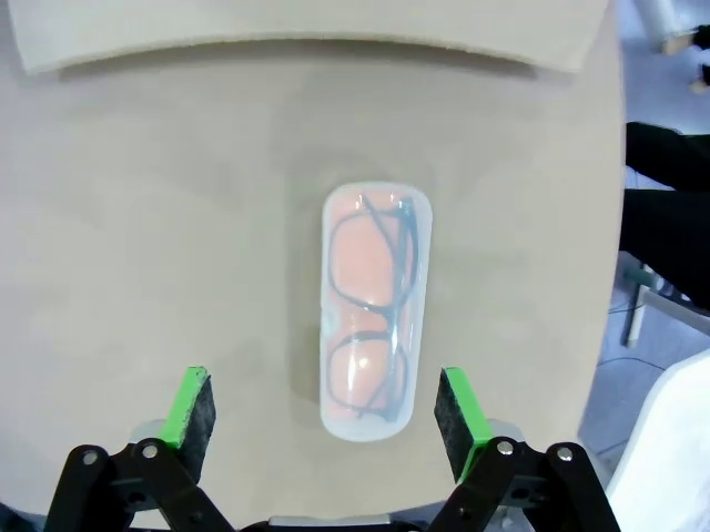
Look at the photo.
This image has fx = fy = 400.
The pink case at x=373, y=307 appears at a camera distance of 25cm.
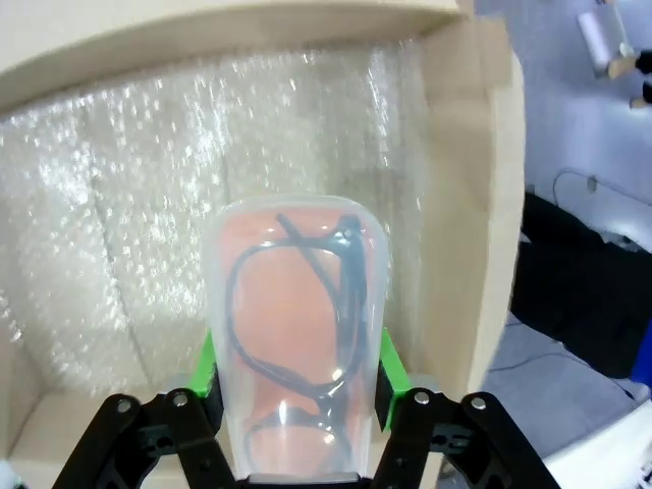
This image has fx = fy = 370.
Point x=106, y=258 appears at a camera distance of 23cm.
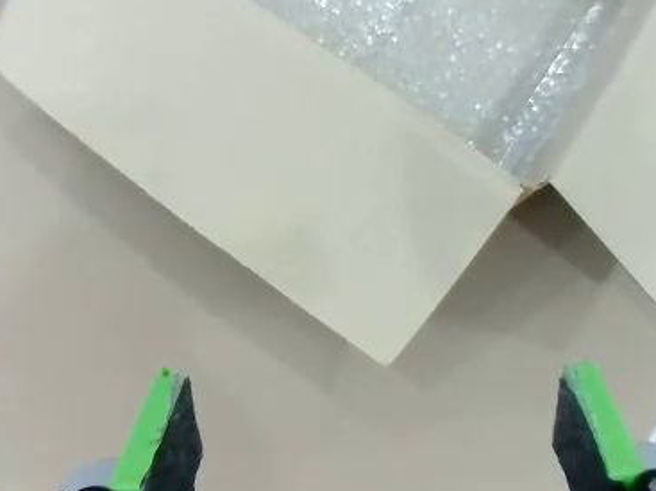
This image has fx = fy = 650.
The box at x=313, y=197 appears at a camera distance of 35cm.
